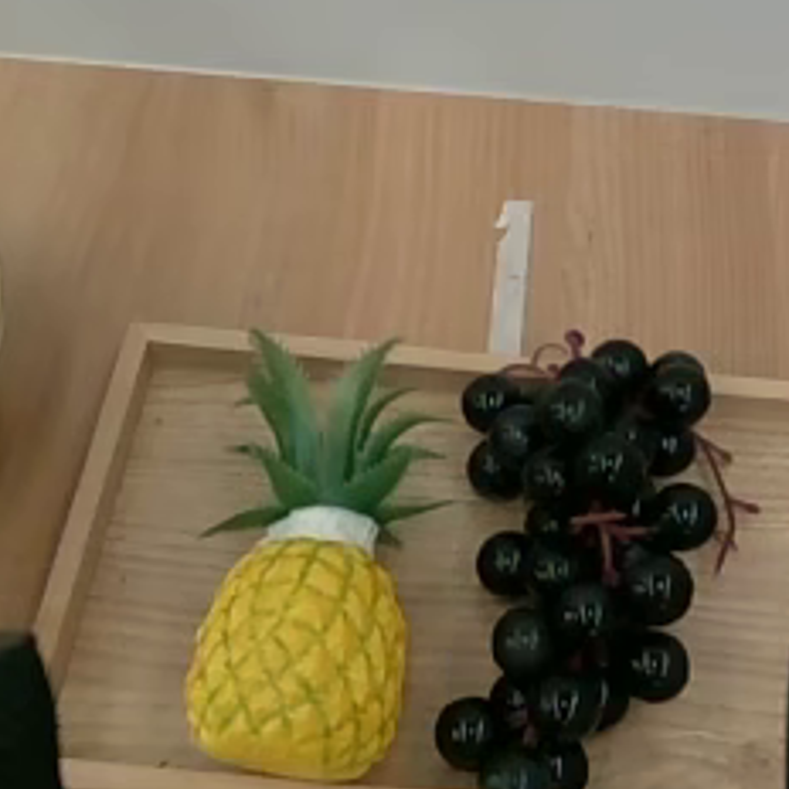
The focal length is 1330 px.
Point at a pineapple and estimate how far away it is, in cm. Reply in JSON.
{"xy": [294, 688], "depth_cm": 34.6}
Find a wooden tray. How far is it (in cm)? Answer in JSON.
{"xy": [685, 780], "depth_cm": 39.4}
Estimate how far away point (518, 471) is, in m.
0.419
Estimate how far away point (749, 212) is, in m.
0.536
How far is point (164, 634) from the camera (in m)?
0.410
